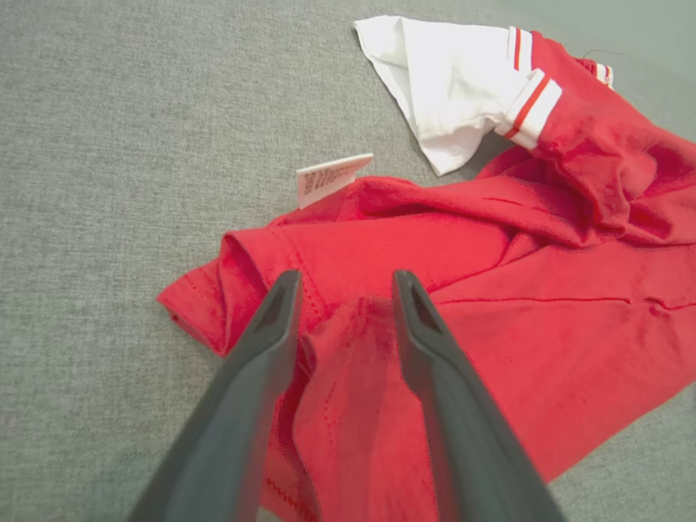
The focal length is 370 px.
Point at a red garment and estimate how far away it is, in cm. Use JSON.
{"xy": [590, 257], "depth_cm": 17.7}
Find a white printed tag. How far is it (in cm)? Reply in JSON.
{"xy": [321, 179], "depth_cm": 12.7}
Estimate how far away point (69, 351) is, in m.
0.116
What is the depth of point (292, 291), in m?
0.094
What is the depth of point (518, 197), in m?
0.169
